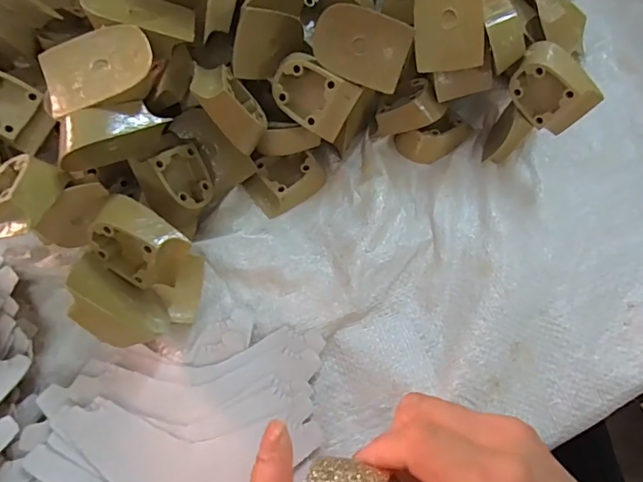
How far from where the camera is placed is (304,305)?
11.13 inches

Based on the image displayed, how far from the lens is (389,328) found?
283mm

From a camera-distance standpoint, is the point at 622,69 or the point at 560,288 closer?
the point at 560,288

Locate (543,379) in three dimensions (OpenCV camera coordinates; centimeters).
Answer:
(13.3, 8.3, 26.9)

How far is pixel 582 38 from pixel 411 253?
0.853 ft

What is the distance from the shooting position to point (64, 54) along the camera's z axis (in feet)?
0.814

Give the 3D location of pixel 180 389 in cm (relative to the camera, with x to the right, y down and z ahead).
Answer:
(-7.8, 8.2, 25.9)

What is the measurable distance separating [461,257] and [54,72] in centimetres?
25.8

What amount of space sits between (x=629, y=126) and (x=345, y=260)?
25.8 cm

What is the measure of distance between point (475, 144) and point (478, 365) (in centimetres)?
16.9

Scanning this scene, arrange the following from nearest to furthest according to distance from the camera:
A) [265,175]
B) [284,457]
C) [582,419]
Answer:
[284,457], [582,419], [265,175]

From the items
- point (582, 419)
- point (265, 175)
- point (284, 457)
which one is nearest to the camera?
point (284, 457)

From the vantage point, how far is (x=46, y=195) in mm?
234

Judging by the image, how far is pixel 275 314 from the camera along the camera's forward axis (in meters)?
0.280

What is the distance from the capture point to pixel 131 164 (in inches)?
11.09

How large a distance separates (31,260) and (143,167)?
0.313 feet

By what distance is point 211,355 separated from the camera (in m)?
0.267

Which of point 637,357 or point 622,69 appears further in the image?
point 622,69

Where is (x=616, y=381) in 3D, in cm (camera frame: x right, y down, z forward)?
(17.6, 8.4, 26.7)

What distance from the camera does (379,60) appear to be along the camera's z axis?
28.4 cm

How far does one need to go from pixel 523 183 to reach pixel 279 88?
18.5 cm

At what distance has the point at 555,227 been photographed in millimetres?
312

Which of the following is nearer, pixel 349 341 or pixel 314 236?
pixel 349 341
